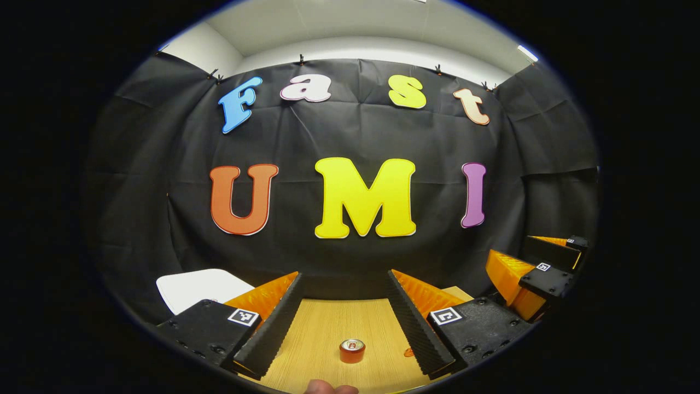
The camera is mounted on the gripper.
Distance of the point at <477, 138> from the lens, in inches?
21.3 in, roughly.
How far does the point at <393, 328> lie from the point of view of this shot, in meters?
Around 0.427 m.
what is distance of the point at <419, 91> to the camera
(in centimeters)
I'd say 60.6 cm.
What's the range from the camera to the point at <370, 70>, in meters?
It's roughly 0.603 m from the lens.
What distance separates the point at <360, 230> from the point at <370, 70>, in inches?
I get 32.4 in.
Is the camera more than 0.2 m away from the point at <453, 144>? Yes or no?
Yes
